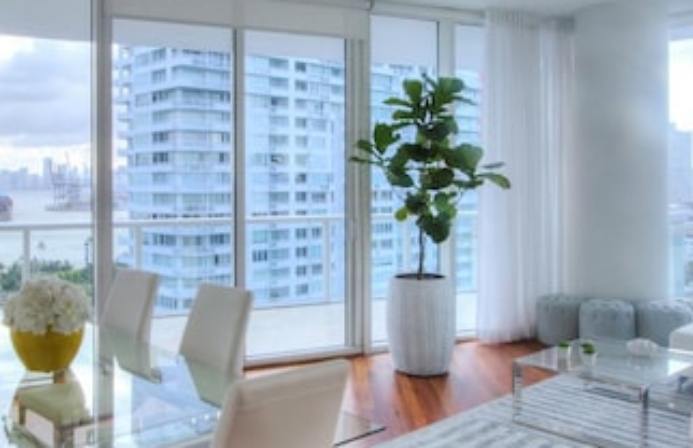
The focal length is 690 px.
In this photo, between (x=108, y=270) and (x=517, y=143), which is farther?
(x=517, y=143)

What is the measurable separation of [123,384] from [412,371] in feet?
9.38

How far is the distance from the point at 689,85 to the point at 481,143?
1.73m

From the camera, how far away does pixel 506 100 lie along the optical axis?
5967mm

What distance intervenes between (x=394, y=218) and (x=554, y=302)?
1.57 m

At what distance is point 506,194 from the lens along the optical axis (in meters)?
5.99

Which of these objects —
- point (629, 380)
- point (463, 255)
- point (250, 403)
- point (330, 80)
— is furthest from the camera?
point (463, 255)

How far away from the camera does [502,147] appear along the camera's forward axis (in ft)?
19.6

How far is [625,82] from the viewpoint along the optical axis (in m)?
5.73

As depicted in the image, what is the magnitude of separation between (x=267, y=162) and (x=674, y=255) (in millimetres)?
3538

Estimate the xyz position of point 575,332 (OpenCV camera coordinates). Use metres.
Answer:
(1.80, 0.86, 5.81)

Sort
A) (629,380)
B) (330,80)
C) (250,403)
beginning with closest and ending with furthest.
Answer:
(250,403)
(629,380)
(330,80)

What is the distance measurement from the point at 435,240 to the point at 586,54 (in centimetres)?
217

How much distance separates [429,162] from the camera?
5028 millimetres

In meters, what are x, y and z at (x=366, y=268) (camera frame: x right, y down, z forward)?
(0.14, 0.34, 5.42)

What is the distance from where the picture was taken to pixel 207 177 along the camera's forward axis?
478 centimetres

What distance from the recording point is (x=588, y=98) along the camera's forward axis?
587 centimetres

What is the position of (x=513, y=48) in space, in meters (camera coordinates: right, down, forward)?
(1.37, -1.48, 5.97)

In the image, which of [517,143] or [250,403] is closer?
[250,403]

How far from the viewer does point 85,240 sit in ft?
14.2

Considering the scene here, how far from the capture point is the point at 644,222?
5760 mm

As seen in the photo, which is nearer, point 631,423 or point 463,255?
point 631,423

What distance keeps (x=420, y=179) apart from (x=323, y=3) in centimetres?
150
